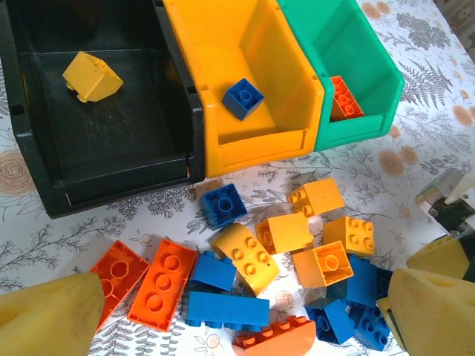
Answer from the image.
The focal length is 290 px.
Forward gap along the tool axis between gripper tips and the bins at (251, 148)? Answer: Looks like 18.0 centimeters.
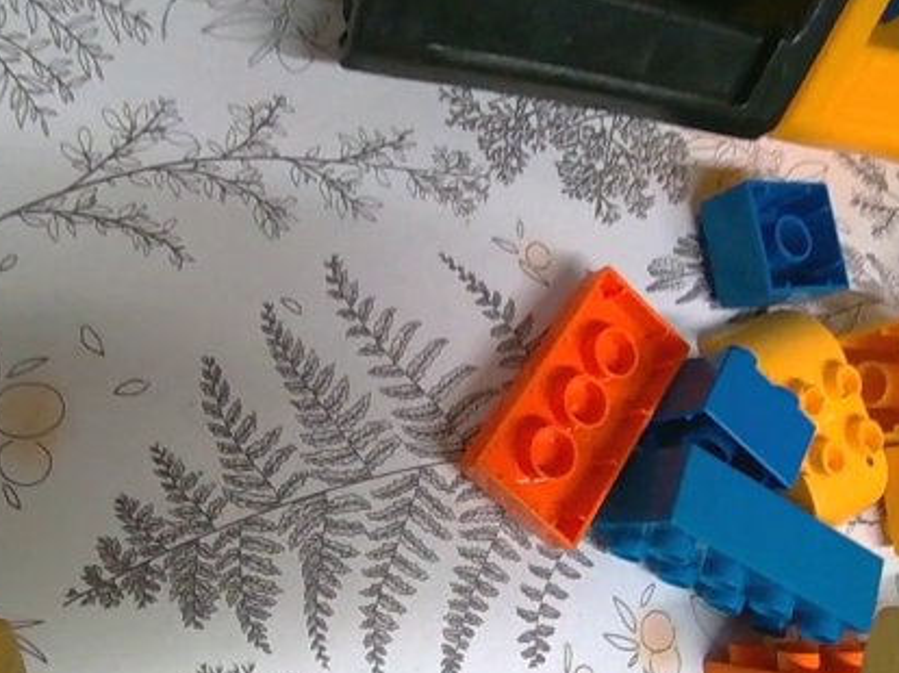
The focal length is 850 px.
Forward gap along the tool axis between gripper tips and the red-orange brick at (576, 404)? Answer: Looks like 11.0 centimeters.
